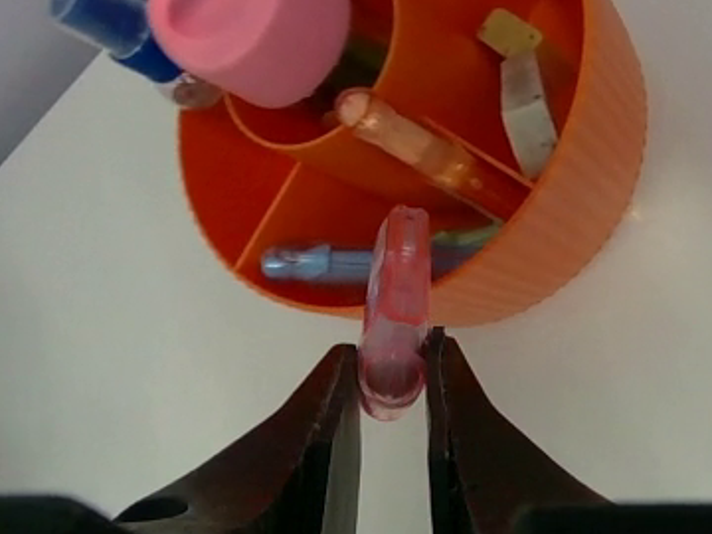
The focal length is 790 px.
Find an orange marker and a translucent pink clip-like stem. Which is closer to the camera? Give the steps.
Orange marker: pixel (440, 159), depth ≈ 20.2 cm
Translucent pink clip-like stem: pixel (394, 323), depth ≈ 14.4 cm
Depths: 14.4 < 20.2
Closer to the camera: translucent pink clip-like stem
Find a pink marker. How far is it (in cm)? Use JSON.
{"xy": [246, 10], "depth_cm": 18.1}
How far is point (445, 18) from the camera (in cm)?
22.3
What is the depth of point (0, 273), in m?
0.468
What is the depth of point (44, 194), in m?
0.460
